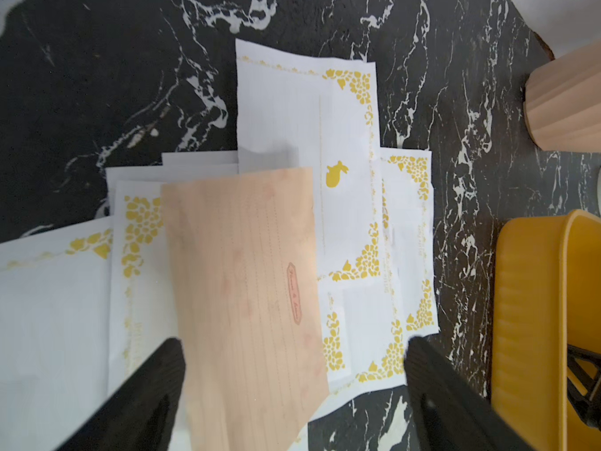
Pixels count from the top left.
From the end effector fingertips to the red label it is 3.3in.
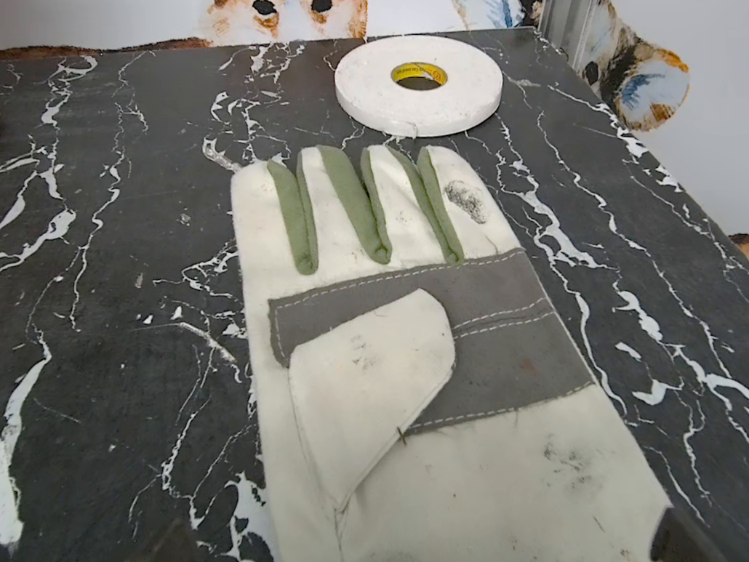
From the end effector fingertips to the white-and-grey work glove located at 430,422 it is 3.6in.
